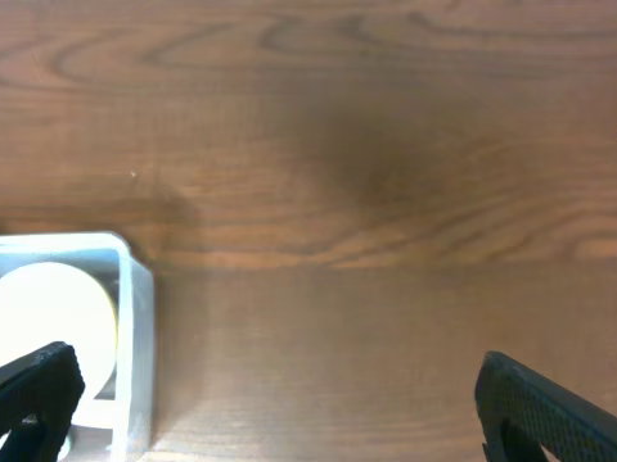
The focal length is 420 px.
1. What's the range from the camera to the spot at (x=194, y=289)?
38.4 centimeters
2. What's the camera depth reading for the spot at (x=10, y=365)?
7.3 centimeters
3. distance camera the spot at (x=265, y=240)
39.9 centimeters
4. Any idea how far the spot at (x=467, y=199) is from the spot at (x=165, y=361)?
32.3 centimeters
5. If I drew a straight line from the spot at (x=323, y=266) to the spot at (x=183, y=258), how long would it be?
13.4 centimeters
